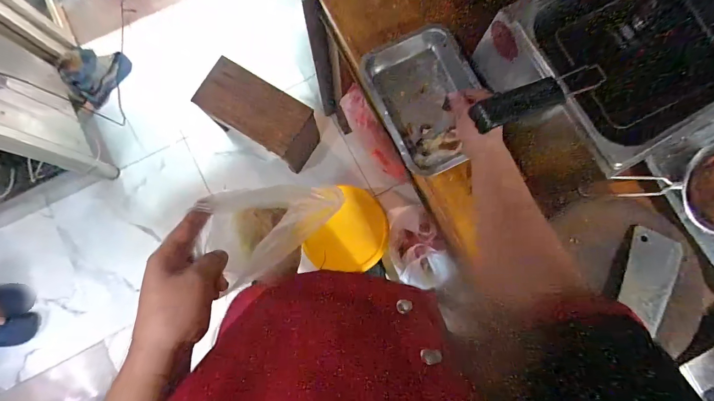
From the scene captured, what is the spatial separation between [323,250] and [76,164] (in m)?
0.960

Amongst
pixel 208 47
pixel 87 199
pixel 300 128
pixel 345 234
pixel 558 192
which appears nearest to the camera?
pixel 558 192

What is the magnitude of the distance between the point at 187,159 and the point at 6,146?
0.526 m

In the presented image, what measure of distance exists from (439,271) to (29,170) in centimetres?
140.5

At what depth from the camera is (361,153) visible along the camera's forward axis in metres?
1.364

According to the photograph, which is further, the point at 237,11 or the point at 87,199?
the point at 237,11

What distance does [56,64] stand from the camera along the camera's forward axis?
1.319 m

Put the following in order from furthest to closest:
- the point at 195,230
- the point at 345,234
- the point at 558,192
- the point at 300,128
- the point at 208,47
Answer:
1. the point at 208,47
2. the point at 300,128
3. the point at 345,234
4. the point at 558,192
5. the point at 195,230

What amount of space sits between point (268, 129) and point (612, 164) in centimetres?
101.8

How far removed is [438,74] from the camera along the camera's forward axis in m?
0.614

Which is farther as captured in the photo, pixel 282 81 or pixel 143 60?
pixel 282 81

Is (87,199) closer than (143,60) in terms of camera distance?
Yes

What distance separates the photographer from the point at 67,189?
4.300ft

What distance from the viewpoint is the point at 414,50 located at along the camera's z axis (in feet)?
2.020

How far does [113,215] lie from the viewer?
1.337 m

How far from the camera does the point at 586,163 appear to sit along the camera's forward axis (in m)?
0.460

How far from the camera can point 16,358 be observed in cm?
121.5

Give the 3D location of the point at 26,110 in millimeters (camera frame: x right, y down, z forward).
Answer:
(-1012, -277, 990)

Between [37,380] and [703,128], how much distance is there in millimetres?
2151

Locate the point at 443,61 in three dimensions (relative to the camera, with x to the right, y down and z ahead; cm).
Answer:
(16.6, -26.7, 61.8)

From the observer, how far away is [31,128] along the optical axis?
1.020 m

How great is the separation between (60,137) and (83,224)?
39.3 centimetres

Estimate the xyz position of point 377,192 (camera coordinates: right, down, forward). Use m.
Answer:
(0.088, -0.034, 1.360)
